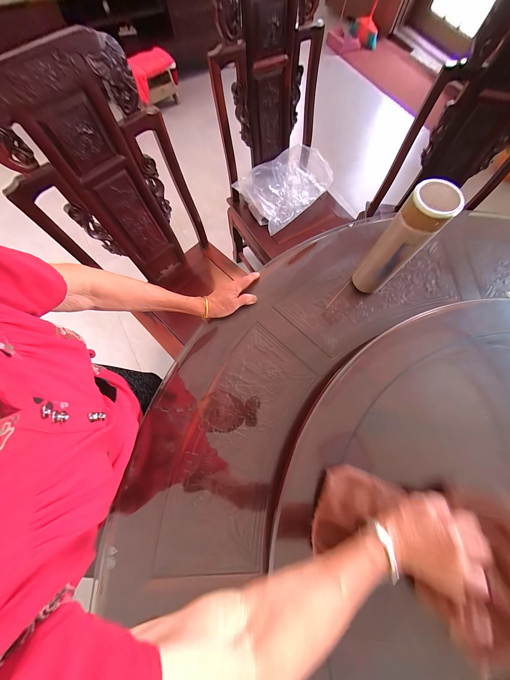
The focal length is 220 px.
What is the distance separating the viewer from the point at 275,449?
41.3cm

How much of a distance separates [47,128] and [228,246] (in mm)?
1132

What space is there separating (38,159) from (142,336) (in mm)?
822

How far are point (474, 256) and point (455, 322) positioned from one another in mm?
273

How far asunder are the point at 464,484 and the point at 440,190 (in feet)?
1.48

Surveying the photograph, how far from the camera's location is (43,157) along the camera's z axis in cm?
48.2

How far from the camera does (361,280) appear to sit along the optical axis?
0.49 m

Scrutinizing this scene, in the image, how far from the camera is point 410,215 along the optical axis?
33.6 cm

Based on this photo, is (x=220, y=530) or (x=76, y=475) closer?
(x=76, y=475)

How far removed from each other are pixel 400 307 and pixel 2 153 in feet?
3.00

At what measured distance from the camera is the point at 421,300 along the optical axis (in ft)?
1.71

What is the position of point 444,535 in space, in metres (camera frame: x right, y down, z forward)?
(0.247, 0.254, 0.283)

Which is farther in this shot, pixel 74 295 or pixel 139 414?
pixel 139 414

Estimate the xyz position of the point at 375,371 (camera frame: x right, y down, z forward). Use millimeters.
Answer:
(220, 58, 395)

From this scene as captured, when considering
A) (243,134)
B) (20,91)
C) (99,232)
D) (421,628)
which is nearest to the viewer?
(421,628)

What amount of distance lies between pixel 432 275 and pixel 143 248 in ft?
2.92

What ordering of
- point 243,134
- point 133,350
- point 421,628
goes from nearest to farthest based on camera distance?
point 421,628 < point 243,134 < point 133,350

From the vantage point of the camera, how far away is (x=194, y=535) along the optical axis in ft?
1.26

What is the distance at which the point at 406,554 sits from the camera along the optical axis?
11.27 inches

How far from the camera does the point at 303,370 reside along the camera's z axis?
1.527 ft

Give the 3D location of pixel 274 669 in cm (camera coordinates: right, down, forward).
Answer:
(1.6, 27.0, 17.8)

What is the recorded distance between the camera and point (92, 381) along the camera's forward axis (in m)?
0.29
